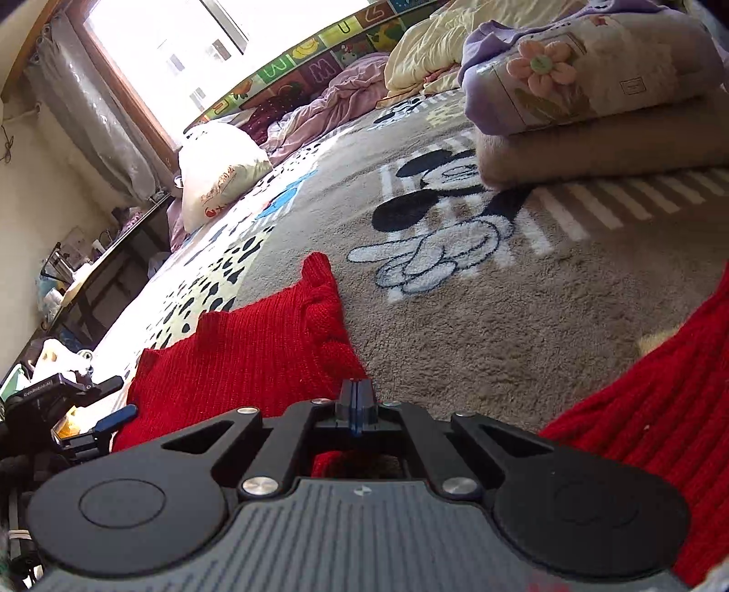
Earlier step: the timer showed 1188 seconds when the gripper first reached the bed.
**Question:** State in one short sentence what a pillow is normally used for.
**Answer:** It is used to support the head while resting or sleeping.

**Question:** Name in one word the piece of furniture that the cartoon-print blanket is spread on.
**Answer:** Bed

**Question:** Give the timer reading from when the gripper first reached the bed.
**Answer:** 1188 seconds

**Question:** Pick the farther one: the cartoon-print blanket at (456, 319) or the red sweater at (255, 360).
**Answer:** The red sweater

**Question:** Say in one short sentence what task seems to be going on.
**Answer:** A gripper seems to be handling red knitted fabric on a bed.

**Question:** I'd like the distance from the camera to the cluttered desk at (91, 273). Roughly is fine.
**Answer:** 46 inches

